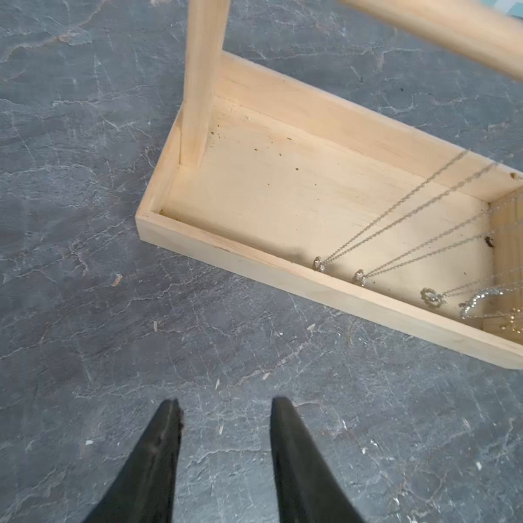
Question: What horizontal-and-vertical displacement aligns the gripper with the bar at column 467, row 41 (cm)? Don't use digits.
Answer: Right: nine centimetres, up: eleven centimetres.

